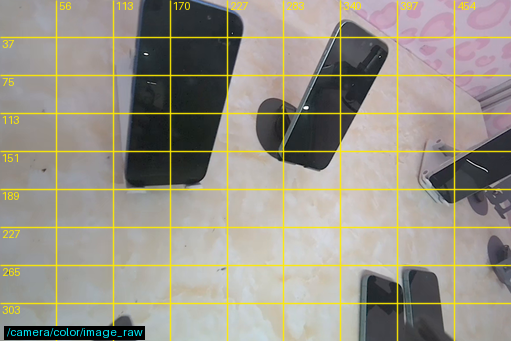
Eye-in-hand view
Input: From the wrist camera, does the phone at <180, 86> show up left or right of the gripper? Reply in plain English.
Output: Pretty sure it's left.
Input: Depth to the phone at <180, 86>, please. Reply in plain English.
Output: Its depth is about 21.8cm.
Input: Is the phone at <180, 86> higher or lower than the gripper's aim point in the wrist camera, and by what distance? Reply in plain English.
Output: I'd say 4.0cm up.
